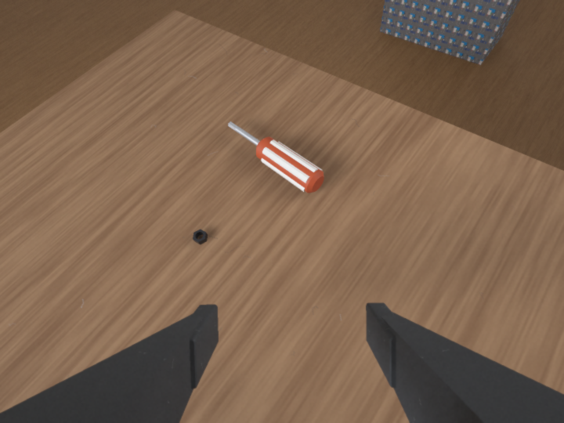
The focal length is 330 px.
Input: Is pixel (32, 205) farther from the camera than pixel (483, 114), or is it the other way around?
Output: pixel (483, 114)
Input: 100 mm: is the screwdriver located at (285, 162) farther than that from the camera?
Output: yep
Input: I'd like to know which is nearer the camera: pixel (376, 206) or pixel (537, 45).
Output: pixel (376, 206)
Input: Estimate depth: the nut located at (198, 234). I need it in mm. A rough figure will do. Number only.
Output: 252
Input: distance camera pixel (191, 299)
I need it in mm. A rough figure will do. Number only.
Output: 229
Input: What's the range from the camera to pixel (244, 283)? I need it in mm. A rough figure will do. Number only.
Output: 231
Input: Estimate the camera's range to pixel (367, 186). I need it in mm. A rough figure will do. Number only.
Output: 259
